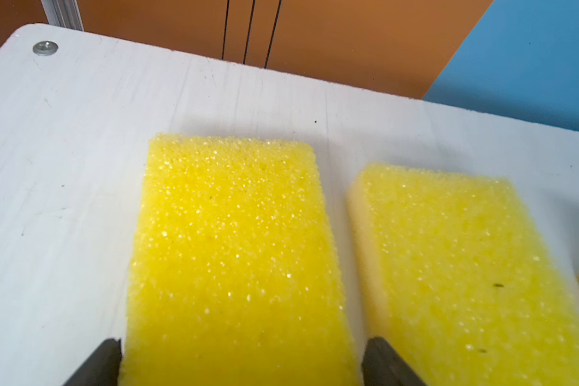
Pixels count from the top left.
Relative to the jaws, the side-to-side position of the yellow foam sponge located at <241, 384> is 3 millimetres left.
